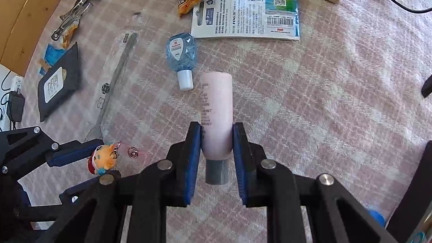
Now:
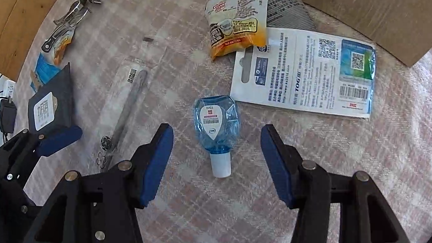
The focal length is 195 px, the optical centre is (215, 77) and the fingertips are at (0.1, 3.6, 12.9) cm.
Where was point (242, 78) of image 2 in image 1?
[197, 23]
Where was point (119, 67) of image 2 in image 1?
[116, 35]
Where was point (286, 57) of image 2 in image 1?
[225, 4]
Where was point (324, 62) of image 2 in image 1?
[252, 3]
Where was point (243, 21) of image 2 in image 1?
out of view
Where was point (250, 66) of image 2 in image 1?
[203, 14]
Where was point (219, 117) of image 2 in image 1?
[181, 44]
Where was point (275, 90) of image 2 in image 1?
[219, 26]
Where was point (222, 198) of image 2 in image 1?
[189, 111]
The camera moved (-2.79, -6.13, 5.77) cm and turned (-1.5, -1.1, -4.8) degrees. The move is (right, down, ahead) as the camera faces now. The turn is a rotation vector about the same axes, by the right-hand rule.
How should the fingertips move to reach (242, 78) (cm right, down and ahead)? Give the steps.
Same point in image 1: (197, 23)
Lens distortion: small
Without the rotation = (197, 23) rotated by (1.5, 1.1, 4.8) degrees = (205, 16)
Parallax in y = 16 − 78 = -62 px
Pixels from centre = 16 − 77 = -61 px
Depth = (focal length × move down − pixels from centre × move ahead) ÷ parallax = (195 × (-6.13) − (-61) × 5.77) ÷ (-62) = (-1195.35 − (-351.97)) ÷ (-62) = -843.38 ÷ (-62) = 13.6 cm
Right of the camera = (x − centre x) × depth ÷ focal length = (242 − 215) × 13.6 ÷ 195 = 1.9 cm
Down from the camera = (y − centre y) × depth ÷ focal length = (78 − 77) × 13.6 ÷ 195 = 0.1 cm
From the fingertips = (right, down, depth) − fingertips = (1.9, 0.1, 13.6) − (0.1, 3.6, 12.9) = (1.8, -3.5, 0.7) cm
Would the fingertips close on that exact spot? no
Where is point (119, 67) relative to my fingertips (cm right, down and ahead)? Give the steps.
Same point in image 1: (116, 35)
Lens distortion: too large to triangulate
Estimated depth ≈ 17.6 cm
Right of the camera ≈ -9.5 cm
Down from the camera ≈ -1.0 cm
From the fingertips = (right, down, depth) − fingertips = (-9.5, -1.0, 17.6) − (0.1, 3.6, 12.9) = (-9.6, -4.6, 4.7) cm
Would the fingertips close on that exact spot? no
